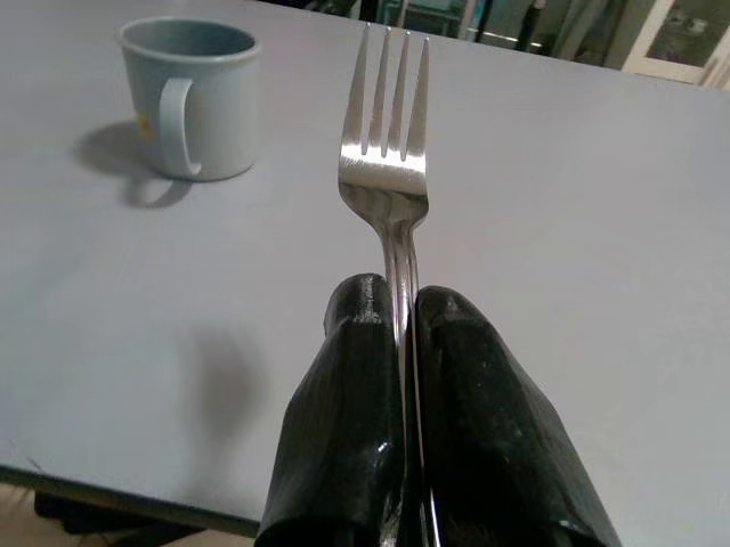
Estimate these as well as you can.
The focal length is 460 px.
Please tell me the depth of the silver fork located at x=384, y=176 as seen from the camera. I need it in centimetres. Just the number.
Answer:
13.1
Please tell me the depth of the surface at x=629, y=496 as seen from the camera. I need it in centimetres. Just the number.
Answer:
17.5
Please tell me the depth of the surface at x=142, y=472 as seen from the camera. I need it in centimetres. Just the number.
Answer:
15.6
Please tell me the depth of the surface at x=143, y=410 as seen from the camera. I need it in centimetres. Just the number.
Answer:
17.2
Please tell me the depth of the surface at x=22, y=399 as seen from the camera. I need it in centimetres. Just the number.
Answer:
16.7
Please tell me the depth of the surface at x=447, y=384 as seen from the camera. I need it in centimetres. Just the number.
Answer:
6.5
